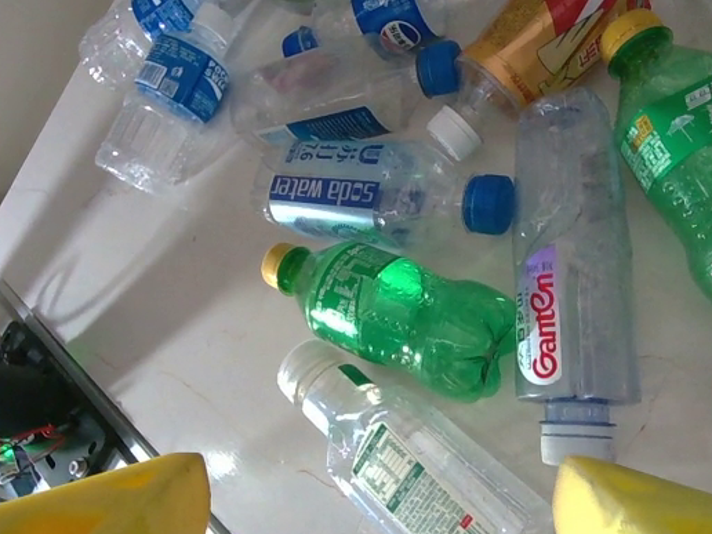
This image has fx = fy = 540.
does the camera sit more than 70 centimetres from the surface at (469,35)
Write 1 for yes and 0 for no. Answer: 0
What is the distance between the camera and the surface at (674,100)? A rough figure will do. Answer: Roughly 23 centimetres
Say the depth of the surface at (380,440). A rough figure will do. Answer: Roughly 26 centimetres
